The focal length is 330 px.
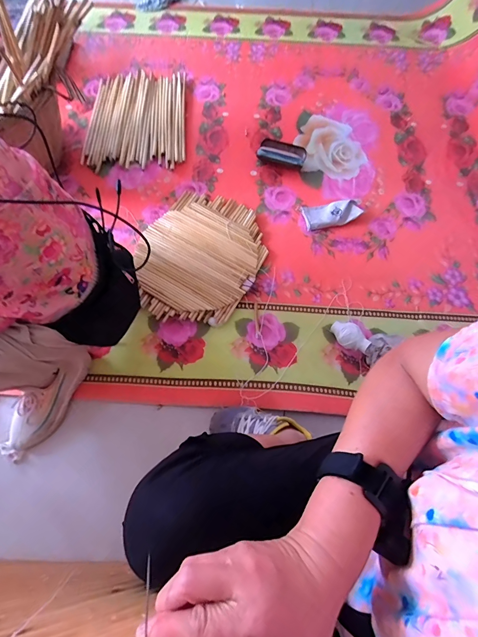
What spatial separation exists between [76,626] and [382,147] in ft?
4.374

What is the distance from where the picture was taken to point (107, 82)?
1.244 meters

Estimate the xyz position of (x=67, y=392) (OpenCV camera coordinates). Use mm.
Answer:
(-391, 167, 748)

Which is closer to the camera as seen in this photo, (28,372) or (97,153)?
(28,372)

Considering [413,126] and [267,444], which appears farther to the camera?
[413,126]

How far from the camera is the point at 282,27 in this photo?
1381mm

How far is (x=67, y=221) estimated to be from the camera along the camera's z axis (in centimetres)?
62.5

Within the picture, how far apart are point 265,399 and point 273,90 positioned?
1140 millimetres

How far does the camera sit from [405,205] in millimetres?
1045

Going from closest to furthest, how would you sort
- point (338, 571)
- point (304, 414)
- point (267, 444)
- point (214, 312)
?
1. point (338, 571)
2. point (267, 444)
3. point (304, 414)
4. point (214, 312)

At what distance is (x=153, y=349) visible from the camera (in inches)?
32.72

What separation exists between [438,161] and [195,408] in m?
1.119

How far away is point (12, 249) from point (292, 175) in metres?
0.840

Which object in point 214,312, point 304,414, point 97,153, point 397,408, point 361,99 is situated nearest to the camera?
point 397,408

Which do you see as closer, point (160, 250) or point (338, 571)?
point (338, 571)

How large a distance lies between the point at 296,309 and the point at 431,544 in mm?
674

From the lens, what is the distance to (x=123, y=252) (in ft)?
2.429

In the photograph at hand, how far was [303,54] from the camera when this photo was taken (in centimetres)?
128.1

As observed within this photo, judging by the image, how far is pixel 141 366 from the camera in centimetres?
81.3

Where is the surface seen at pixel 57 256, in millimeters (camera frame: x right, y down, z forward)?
(-312, -106, 565)

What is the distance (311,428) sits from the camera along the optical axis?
2.498 ft

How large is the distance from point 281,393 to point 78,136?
1116mm

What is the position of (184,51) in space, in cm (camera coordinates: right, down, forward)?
(-22.3, -108.4, 133.3)
